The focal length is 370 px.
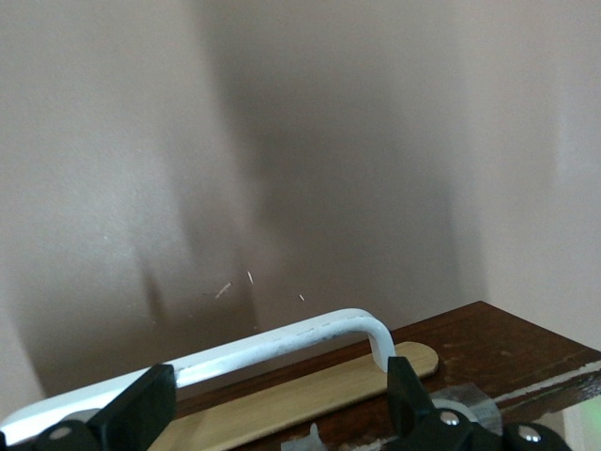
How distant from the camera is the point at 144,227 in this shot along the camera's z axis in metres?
0.273

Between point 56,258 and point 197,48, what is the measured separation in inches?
7.26

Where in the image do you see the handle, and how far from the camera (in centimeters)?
(283,337), 15.8 centimeters

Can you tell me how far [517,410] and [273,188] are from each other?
208mm

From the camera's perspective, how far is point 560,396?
0.557ft

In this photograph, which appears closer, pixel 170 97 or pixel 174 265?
pixel 170 97

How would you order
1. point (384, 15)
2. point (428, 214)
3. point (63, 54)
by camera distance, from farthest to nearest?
point (428, 214) > point (384, 15) > point (63, 54)

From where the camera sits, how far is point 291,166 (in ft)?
0.948

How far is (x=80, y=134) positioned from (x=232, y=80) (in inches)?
4.46

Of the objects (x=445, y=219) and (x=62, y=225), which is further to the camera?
(x=445, y=219)

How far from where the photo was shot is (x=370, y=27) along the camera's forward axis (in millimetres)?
283

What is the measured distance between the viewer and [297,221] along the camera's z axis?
0.977 feet

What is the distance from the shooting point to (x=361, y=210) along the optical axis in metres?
0.307

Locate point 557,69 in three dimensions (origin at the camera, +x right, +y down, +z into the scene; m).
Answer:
(0.229, -0.145, 0.325)

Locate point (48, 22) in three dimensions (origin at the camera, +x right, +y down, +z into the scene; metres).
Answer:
(-0.167, -0.136, 0.237)

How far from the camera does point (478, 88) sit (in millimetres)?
312

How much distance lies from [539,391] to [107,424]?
7.09 inches

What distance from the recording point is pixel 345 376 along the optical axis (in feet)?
0.603
